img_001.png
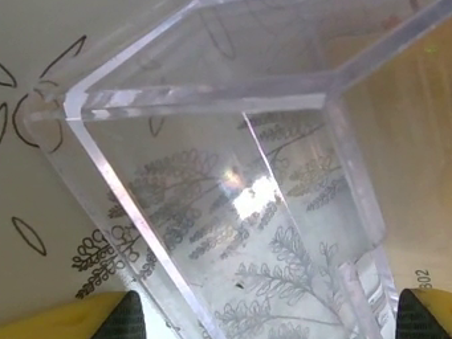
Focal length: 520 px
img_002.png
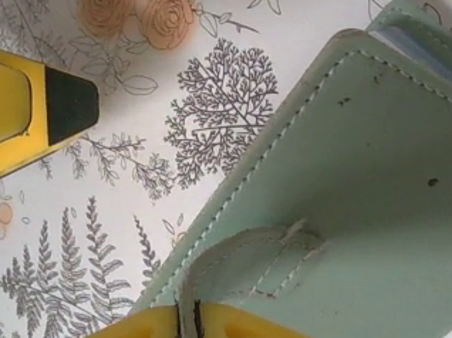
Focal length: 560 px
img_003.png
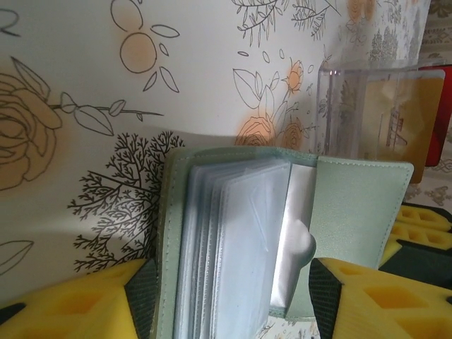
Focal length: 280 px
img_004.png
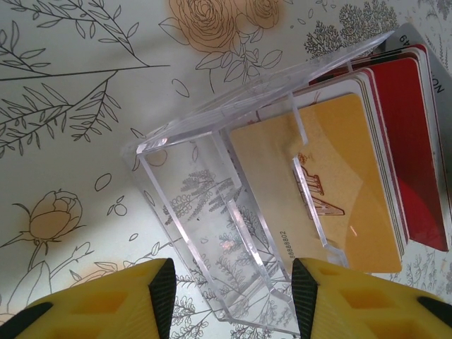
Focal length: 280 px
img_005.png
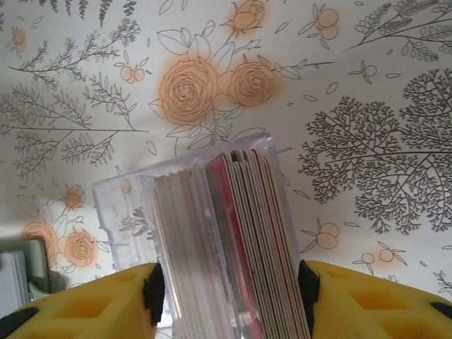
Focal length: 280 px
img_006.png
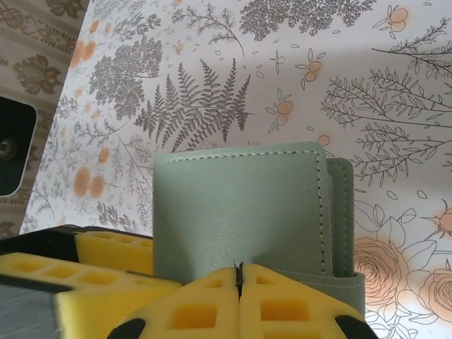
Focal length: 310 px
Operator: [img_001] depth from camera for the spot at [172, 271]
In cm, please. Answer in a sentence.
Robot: It's 10.2 centimeters away.
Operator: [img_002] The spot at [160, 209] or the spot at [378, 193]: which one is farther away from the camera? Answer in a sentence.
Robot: The spot at [160, 209] is deeper.
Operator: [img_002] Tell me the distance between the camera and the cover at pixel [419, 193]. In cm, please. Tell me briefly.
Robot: Looks like 11.4 centimeters.
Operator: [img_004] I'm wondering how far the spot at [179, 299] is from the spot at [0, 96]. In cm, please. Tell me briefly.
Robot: Around 11.1 centimeters.
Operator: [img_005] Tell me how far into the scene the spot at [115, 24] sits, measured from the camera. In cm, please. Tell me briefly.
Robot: About 18.7 centimeters from the camera.
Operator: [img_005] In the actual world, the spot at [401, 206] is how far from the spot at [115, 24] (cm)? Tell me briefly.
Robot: About 21.0 centimeters, straight-line.
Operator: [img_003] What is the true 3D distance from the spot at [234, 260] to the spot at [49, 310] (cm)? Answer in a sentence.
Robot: That's roughly 6.6 centimeters.
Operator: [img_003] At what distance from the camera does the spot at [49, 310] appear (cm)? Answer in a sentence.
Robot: The spot at [49, 310] sits about 6.1 centimeters away.
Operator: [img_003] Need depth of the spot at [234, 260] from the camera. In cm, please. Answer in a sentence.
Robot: It's 11.1 centimeters away.
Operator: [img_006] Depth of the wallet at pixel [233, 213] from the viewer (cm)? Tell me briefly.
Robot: Roughly 10.4 centimeters from the viewpoint.
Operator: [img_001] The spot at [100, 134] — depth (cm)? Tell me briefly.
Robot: About 8.6 centimeters.
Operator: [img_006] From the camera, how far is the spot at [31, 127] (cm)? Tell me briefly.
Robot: About 14.1 centimeters from the camera.
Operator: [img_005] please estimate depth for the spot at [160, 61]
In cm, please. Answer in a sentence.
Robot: It's roughly 17.8 centimeters from the lens.
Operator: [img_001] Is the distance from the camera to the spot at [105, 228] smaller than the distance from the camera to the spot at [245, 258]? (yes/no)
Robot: yes
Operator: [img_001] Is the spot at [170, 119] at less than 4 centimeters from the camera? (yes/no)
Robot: no
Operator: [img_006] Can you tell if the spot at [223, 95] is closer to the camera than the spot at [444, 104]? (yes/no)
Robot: no
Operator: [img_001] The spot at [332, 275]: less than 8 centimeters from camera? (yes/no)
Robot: no
